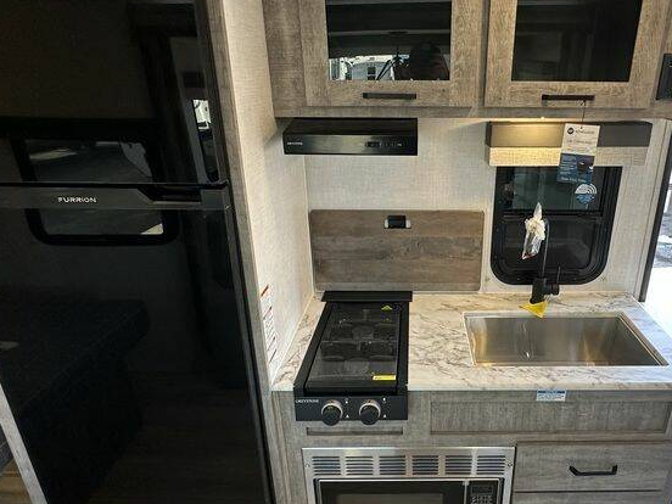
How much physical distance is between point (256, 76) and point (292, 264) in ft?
2.28

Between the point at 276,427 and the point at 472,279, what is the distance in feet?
3.47

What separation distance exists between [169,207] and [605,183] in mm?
1674

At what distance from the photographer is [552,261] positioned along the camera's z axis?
2055 millimetres

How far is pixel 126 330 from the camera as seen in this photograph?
1514mm

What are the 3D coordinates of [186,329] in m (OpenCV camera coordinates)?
(-0.41, 0.23, 1.48)

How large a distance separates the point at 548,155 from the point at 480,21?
0.50 meters

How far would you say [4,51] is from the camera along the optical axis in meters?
1.30

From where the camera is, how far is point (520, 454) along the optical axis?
61.0 inches

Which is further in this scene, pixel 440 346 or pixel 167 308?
pixel 440 346

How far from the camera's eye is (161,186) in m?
1.35

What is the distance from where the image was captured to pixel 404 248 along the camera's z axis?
214 cm

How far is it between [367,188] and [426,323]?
63 cm

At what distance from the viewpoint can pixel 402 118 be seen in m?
1.66

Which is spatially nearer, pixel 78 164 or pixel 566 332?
pixel 78 164

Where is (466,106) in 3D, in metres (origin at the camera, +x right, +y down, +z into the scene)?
(0.45, -0.48, 1.57)

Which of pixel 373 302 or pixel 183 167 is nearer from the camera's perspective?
pixel 183 167

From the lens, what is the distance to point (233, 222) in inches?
54.5

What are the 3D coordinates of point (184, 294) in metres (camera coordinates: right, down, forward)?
(-0.40, 0.12, 1.45)

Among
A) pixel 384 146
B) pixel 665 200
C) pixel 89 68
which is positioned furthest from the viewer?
pixel 665 200

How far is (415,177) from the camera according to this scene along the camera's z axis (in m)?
2.05

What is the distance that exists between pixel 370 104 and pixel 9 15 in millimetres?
911

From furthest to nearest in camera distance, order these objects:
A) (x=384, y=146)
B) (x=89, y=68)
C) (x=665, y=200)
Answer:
(x=665, y=200) > (x=384, y=146) > (x=89, y=68)
